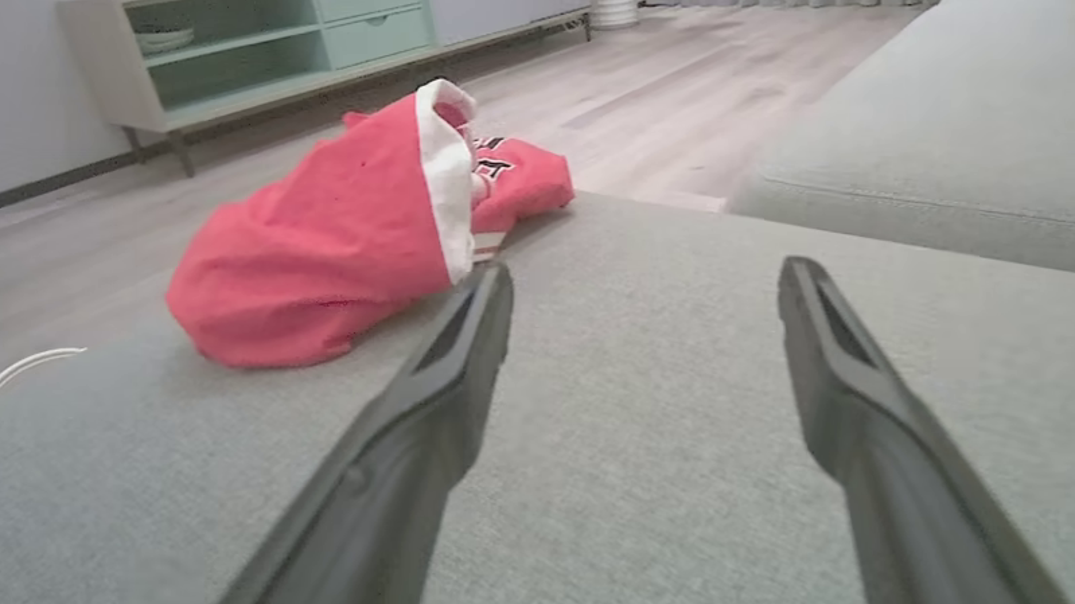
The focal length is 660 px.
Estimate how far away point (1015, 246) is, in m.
0.520
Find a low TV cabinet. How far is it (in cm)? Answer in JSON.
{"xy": [312, 28], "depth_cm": 214.6}
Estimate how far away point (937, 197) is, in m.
0.557
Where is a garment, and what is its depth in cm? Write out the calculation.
Position in the image: (353, 242)
Opposite edges: (309, 153), (416, 303)
Size in pixels = √((416 − 309)² + (303 − 153)²) = 184 px
Real size ≈ 10.3 cm
Distance from the camera = focal length × real size ÷ size in pixels = 660 × 10.3 ÷ 184 = 36.9 cm
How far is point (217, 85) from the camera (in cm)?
205.1
